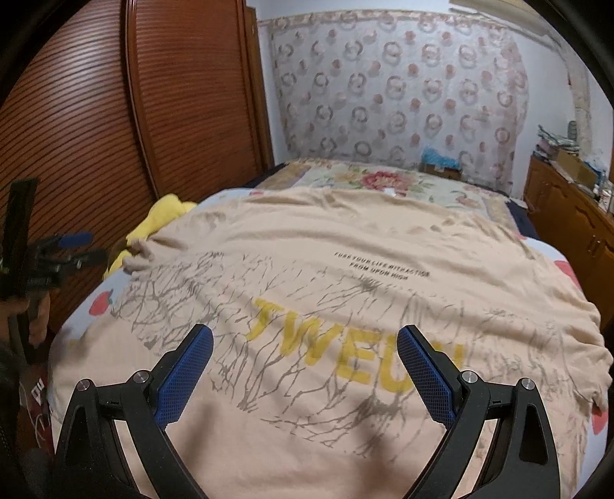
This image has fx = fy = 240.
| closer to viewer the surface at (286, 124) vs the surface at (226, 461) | The surface at (226, 461) |
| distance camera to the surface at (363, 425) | 14.6 cm |
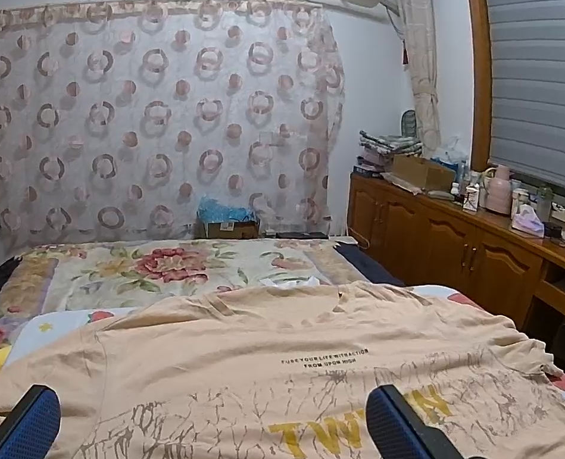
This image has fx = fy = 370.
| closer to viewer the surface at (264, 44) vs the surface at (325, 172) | The surface at (264, 44) |
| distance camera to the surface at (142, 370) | 30.9 cm |
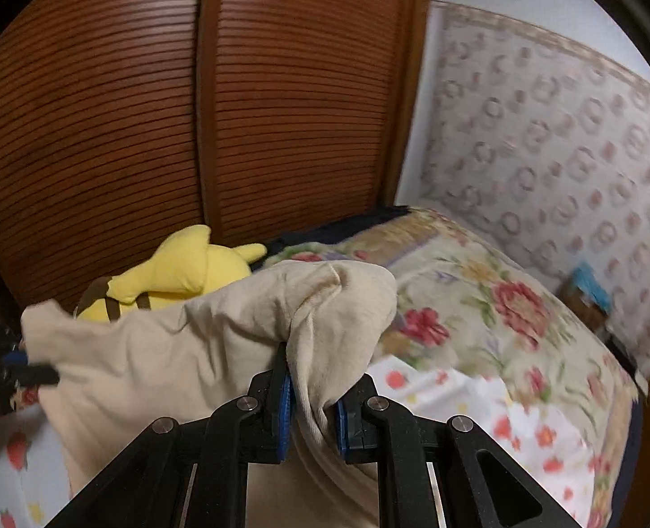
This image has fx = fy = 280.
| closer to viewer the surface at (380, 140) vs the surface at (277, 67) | The surface at (277, 67) |
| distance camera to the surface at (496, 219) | 153.2 cm |
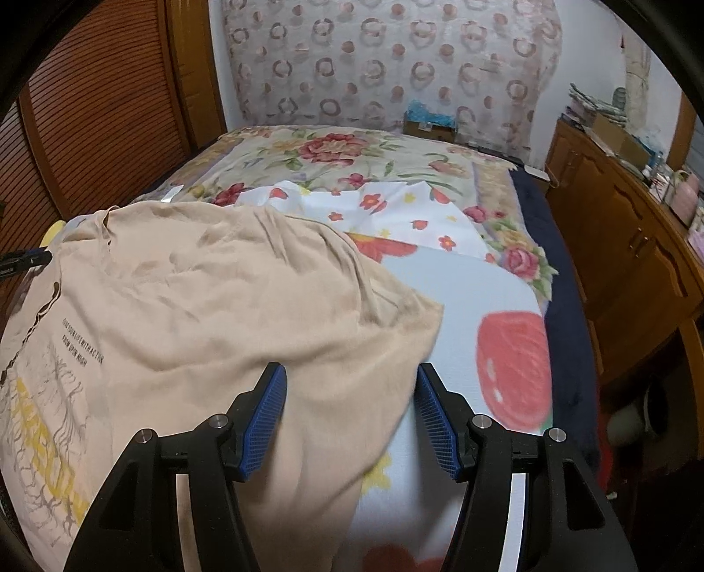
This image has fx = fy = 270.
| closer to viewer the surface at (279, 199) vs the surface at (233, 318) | The surface at (233, 318) |
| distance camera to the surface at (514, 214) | 64.9 cm |
